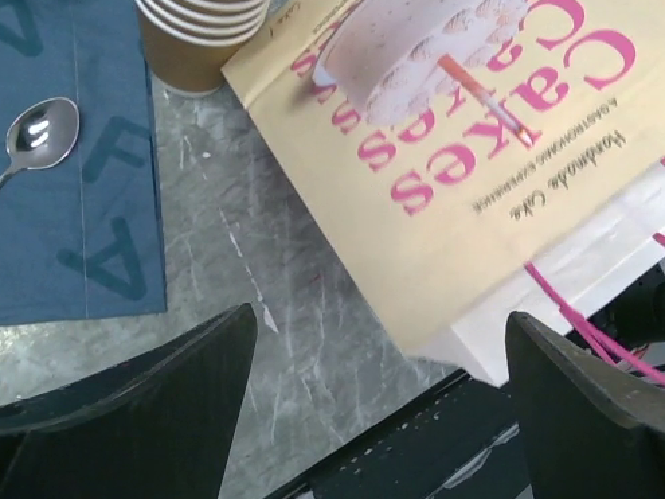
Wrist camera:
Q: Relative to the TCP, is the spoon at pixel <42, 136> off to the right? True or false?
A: false
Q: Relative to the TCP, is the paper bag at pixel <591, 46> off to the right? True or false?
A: true
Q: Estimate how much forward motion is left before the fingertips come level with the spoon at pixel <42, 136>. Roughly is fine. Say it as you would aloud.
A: twenty centimetres
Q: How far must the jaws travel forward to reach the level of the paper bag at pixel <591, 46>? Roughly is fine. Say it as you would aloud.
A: sixteen centimetres
